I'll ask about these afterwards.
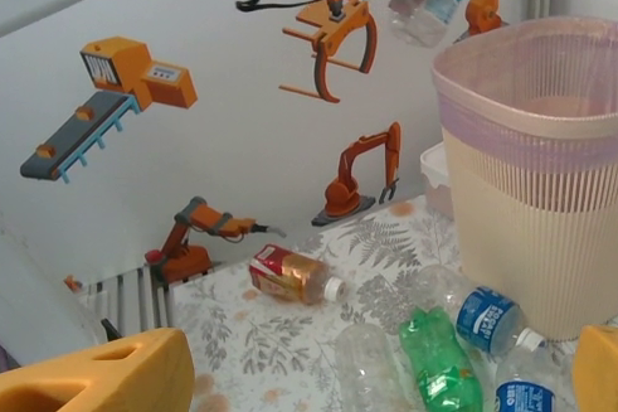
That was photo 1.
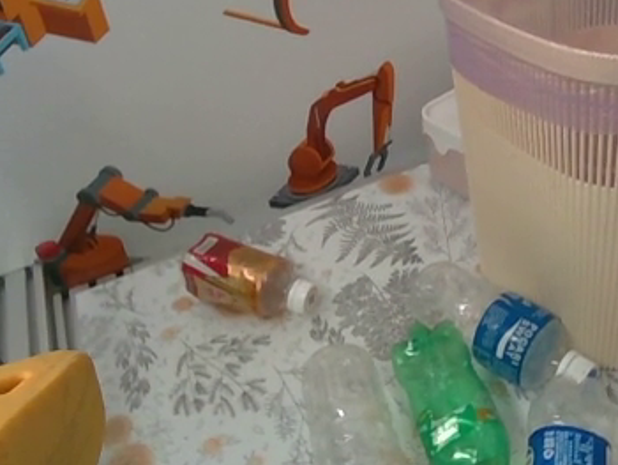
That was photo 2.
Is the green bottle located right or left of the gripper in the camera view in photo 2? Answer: right
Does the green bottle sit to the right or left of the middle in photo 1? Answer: right
